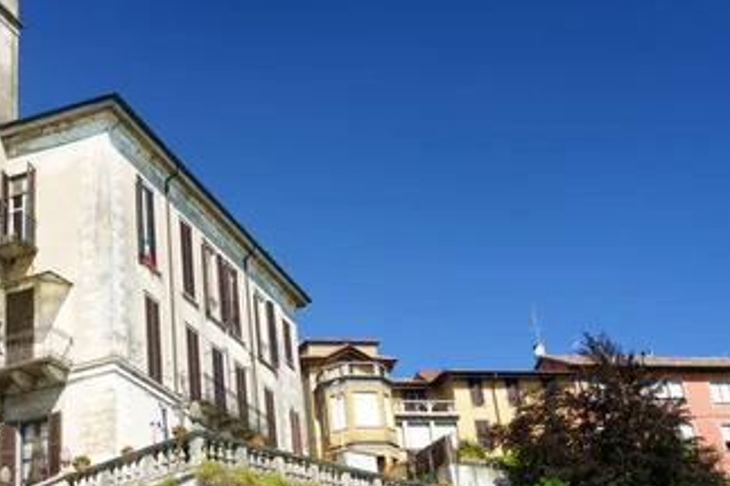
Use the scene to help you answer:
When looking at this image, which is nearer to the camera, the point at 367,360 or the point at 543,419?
the point at 543,419

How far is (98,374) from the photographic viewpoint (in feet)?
109

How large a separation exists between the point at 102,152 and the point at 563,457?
17.7 metres

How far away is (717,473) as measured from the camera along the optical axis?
3976 centimetres

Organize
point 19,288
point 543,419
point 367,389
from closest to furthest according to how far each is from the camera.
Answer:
1. point 19,288
2. point 543,419
3. point 367,389

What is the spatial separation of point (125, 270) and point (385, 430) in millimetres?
24446

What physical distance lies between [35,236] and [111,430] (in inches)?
283

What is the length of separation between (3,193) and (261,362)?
44.7 feet

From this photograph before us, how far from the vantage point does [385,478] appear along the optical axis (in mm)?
26761

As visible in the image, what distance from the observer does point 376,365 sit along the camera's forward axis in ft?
190

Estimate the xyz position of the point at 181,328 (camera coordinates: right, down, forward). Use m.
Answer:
(-6.05, 2.84, 38.64)

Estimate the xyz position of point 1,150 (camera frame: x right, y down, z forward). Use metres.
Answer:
(-11.77, -3.00, 37.33)

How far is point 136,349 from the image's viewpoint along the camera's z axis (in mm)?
34721

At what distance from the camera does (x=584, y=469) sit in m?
38.3

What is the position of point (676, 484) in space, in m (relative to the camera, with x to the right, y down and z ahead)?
(9.72, 7.58, 37.98)

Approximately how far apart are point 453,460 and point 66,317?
684 inches

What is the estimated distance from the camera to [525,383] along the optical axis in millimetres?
62731

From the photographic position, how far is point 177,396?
3658cm

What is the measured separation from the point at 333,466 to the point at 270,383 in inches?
846

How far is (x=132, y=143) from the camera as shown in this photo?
37622 millimetres

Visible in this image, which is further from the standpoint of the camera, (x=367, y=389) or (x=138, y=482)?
(x=367, y=389)

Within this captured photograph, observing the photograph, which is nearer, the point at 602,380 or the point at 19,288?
the point at 19,288

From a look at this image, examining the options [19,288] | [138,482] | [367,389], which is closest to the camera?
[138,482]
